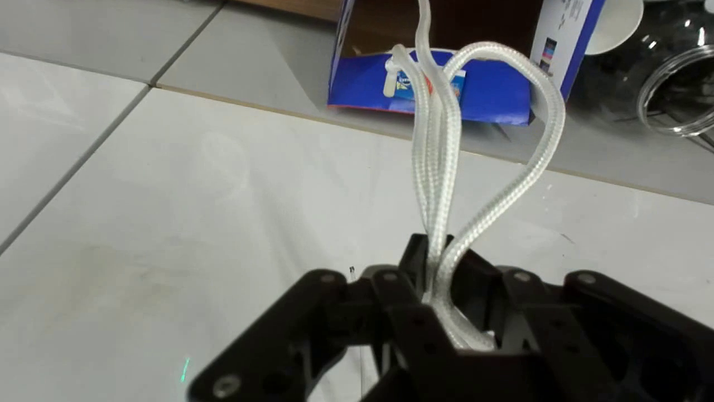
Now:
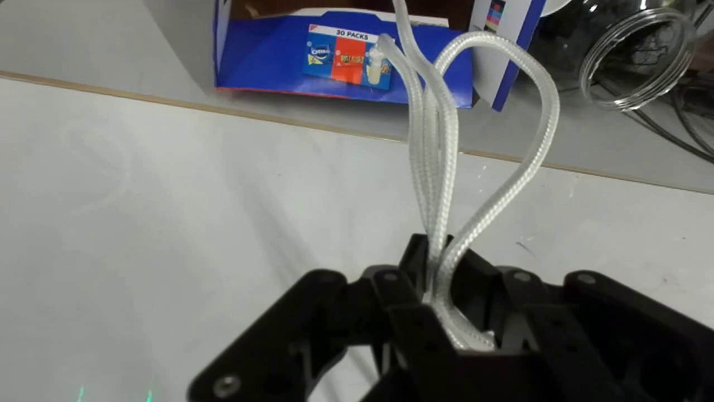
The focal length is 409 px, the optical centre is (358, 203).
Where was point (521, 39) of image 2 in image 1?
[570, 70]
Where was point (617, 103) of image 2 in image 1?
[678, 129]
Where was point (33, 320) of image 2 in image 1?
[217, 237]
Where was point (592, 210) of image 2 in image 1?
[641, 219]
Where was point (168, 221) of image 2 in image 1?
[294, 191]
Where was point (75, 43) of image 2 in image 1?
[235, 74]
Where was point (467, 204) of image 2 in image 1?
[520, 202]
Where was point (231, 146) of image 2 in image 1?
[337, 146]
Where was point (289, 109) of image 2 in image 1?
[379, 123]
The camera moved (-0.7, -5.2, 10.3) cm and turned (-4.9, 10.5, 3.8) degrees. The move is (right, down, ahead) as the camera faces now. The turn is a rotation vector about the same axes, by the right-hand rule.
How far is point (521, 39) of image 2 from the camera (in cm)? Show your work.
Match in image 1: (570, 70)
Lens distortion: small
With the camera's turn undone = (570, 70) rotated by (4.9, -10.5, -3.8) degrees = (478, 30)
Shift in x = 478 - 521 = -43 px
Pixels from centre = 478 - 358 = 120 px
Depth = (focal length · move right - pixels from centre · move ahead) / shift = (409 · (-0.7) - 120 · 10.3) / (-43) = (-286.3 - 1236) / (-43) = -1522.3 / (-43) = 35.4 cm
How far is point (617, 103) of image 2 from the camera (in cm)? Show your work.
Match in image 1: (678, 129)
Lens distortion: small
With the camera's turn undone = (678, 129) rotated by (4.9, -10.5, -3.8) degrees = (570, 86)
Shift in x = 570 - 617 = -47 px
Pixels from centre = 570 - 358 = 212 px
Depth = (focal length · move right - pixels from centre · move ahead) / shift = (409 · (-0.7) - 212 · 10.3) / (-47) = (-286.3 - 2183.6) / (-47) = -2469.9 / (-47) = 52.6 cm
